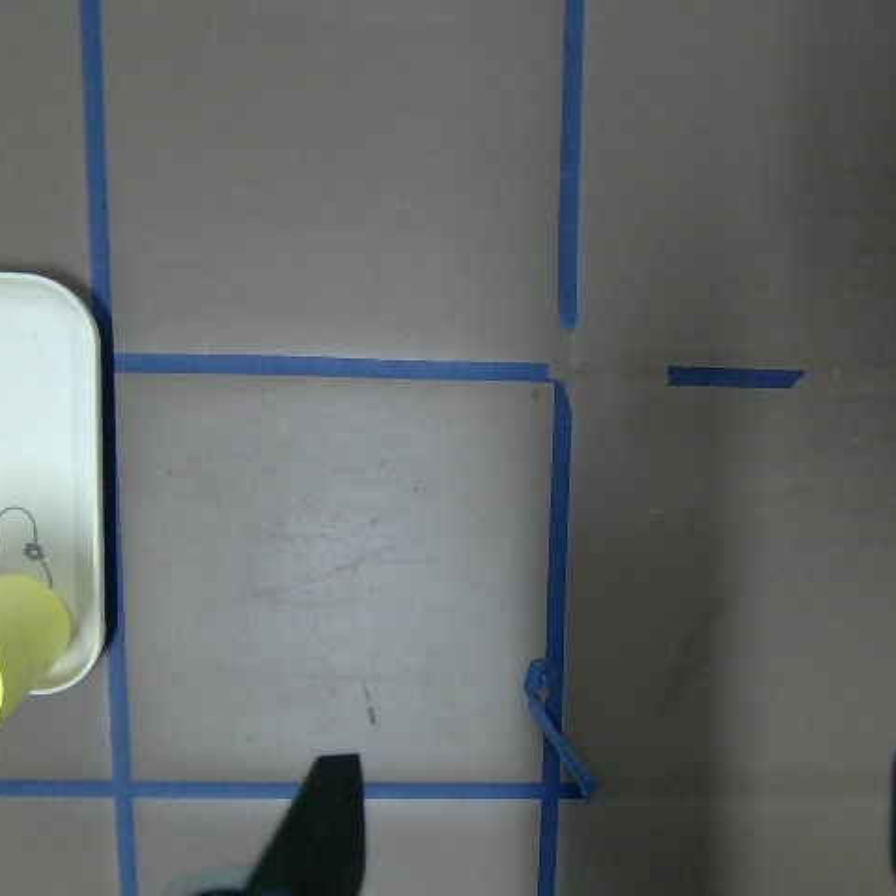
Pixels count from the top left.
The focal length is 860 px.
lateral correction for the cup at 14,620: Left
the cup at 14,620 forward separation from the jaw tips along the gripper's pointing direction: 0.250 metres
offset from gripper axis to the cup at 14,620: Left by 0.277 metres, down by 0.050 metres
